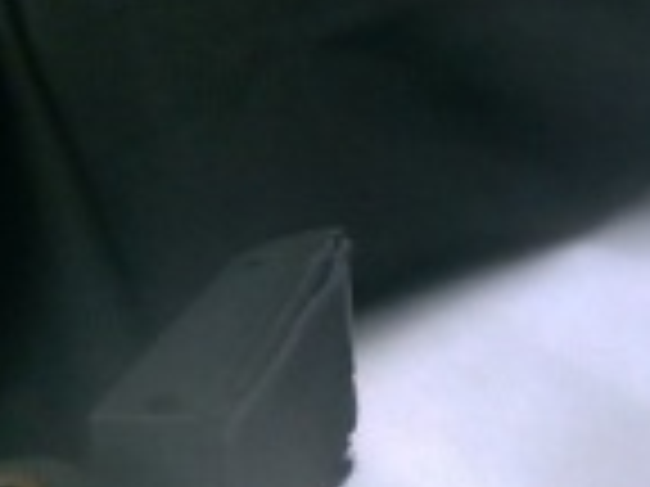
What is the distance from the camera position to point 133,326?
5.40 inches

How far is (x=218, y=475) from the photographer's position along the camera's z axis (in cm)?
6.9

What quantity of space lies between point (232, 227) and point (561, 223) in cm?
4.6

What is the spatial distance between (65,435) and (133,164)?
0.04 metres

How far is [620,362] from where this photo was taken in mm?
130

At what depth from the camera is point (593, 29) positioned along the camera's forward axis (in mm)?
138

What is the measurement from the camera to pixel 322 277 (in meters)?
0.09

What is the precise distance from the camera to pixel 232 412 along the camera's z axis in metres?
0.07

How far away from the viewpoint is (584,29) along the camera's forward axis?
13.8 centimetres

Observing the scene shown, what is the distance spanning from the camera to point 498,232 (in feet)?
0.46

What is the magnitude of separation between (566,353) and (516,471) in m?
0.02

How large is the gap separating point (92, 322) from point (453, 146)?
0.172 ft

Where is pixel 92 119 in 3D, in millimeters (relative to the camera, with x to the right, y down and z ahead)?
(-30, -17, 146)

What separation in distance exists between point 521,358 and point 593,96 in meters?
0.04

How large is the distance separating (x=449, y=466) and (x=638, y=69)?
0.204 ft

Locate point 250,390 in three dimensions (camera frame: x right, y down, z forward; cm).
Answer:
(-0.5, 1.0, 7.4)

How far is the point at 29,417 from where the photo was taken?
133 millimetres

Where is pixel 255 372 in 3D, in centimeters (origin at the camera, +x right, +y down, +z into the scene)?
(-0.5, 1.0, 7.6)
